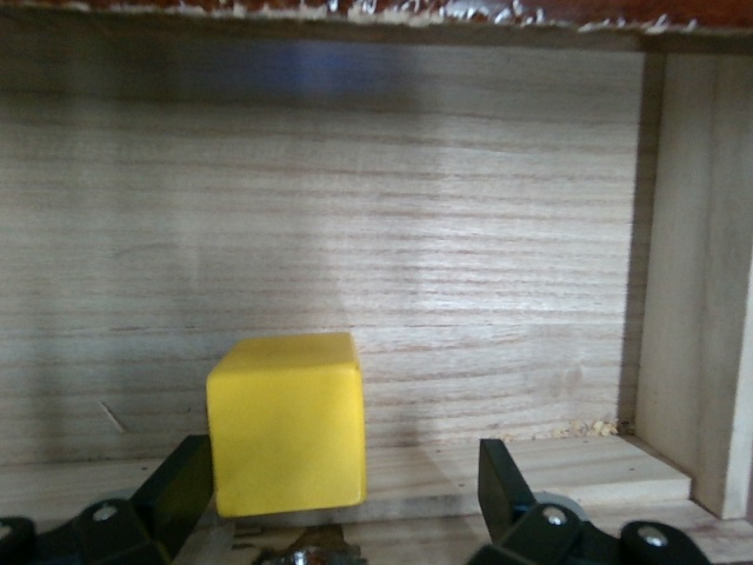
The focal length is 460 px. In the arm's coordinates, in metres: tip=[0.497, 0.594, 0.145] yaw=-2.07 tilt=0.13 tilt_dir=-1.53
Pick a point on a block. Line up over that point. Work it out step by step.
Block: at (286, 424)
Where the gripper would land: (349, 450)
Error right in the image ~ -0.021 m
Error up in the image ~ 0.017 m
Image right, in the arm's axes = (cos(yaw), sin(yaw)) = (cos(-2.07), sin(-2.07)) = (-0.479, -0.878)
Image up, in the arm's axes = (-sin(yaw), cos(yaw)) = (0.878, -0.479)
Move = error right * image right + error up * image up = -0.021 * (-0.479, -0.878) + 0.017 * (0.878, -0.479) = (0.025, 0.010) m
Goal = tip + move = (0.497, 0.594) + (0.025, 0.010) = (0.522, 0.604) m
Length of the move = sqrt(0.025**2 + 0.010**2) = 0.027 m
Lined up before moving (within 0.02 m)? 0.027 >= 0.02, so no
